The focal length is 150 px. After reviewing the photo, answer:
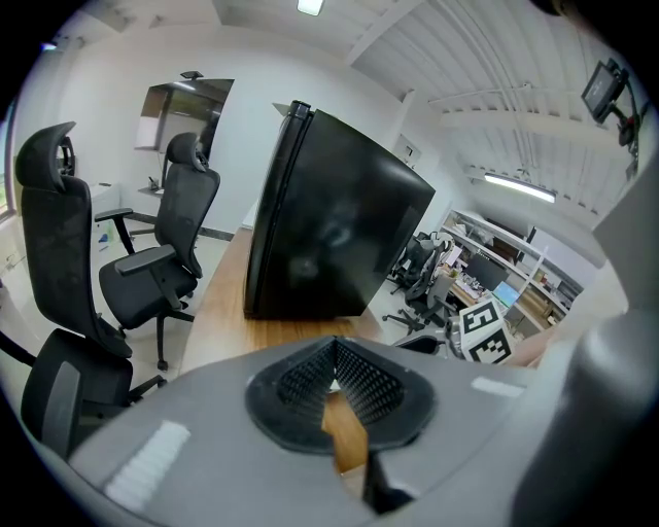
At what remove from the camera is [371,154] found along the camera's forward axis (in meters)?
0.249

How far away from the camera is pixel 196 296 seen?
103.4 cm

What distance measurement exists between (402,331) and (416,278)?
917mm

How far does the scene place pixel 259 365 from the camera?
6.4 cm

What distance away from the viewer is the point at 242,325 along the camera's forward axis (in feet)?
1.148

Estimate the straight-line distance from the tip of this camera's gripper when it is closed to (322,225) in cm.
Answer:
22.8

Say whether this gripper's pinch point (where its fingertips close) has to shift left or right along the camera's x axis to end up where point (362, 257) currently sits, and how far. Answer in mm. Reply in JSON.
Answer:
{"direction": "right", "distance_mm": 68}

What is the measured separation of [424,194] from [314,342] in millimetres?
402

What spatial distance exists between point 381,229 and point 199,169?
0.835 meters

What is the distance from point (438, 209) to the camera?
258.3cm

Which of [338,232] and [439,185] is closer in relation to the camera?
[338,232]

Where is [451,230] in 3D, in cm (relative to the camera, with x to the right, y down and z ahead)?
(242.8, -62.2, 269.1)

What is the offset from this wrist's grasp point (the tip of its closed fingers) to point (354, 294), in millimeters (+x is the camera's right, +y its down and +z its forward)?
(58, 49, 341)

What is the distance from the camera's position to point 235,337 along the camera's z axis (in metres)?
0.316

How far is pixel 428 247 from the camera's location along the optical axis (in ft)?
4.864

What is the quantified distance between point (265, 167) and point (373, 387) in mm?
2032

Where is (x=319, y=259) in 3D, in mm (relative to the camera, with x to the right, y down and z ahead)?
(-28, -1, 343)

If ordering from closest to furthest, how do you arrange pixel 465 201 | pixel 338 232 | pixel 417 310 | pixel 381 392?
1. pixel 381 392
2. pixel 338 232
3. pixel 417 310
4. pixel 465 201

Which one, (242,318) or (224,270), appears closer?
(242,318)

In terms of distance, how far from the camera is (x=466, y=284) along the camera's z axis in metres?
1.858

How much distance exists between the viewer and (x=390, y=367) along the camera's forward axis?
0.065m

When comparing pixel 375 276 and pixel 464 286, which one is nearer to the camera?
pixel 375 276

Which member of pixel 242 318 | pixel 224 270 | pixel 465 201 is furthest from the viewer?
pixel 465 201

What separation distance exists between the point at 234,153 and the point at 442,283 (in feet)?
8.471

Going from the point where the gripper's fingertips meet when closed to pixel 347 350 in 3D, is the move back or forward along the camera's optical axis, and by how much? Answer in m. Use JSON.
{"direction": "back", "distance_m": 0.018}

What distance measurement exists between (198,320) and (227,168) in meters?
1.838

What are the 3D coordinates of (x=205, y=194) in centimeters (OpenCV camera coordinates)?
(-59.2, -31.1, 57.5)
